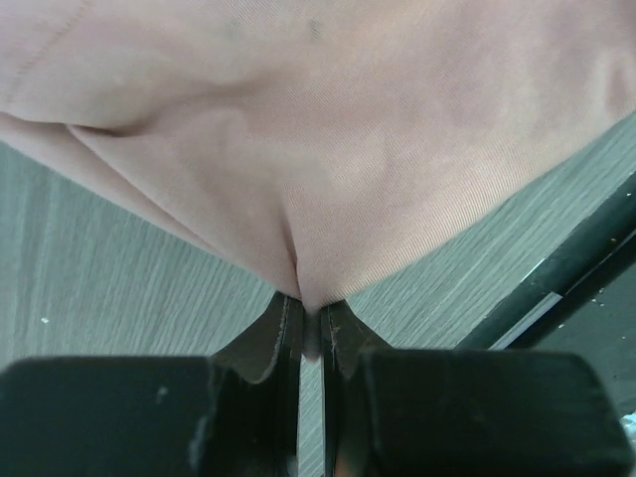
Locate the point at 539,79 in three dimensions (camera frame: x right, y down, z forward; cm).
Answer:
(7.7, -5.6, 13.6)

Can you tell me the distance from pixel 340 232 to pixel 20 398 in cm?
11.4

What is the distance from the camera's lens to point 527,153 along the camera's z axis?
0.142 meters

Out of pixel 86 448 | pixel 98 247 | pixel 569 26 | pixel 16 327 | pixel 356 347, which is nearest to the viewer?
pixel 86 448

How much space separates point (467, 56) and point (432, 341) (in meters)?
0.154

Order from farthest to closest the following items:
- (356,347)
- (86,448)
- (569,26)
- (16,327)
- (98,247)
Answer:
(16,327) > (98,247) > (569,26) > (356,347) > (86,448)

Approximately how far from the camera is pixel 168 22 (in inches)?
4.86

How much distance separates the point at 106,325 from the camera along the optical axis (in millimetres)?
214

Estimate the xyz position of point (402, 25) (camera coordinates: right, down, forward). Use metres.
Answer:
(0.027, -0.070, 0.125)

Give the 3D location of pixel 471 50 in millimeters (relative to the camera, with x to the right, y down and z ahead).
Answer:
(51, -64, 130)

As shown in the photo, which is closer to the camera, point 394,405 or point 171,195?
point 394,405

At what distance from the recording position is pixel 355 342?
0.283ft

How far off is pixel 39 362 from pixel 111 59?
12.9cm

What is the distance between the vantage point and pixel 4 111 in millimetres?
140

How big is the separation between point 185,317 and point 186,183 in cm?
9.8

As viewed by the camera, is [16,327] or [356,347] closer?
[356,347]

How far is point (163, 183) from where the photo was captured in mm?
138

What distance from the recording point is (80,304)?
0.205m

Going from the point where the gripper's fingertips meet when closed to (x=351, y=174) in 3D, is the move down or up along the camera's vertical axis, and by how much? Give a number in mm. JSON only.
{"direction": "up", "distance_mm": 42}

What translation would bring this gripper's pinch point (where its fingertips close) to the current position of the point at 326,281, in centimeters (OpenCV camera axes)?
(0.6, -0.4, -1.5)

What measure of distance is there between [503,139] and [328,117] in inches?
2.49

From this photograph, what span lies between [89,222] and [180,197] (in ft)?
0.220

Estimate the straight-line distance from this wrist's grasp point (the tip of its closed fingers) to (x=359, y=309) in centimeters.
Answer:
6.8

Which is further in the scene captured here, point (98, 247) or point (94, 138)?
point (98, 247)

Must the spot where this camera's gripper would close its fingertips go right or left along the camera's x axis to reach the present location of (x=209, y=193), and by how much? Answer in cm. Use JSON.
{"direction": "left", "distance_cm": 3.6}

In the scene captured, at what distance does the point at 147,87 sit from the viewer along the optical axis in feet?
0.445

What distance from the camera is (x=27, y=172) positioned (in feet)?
0.535
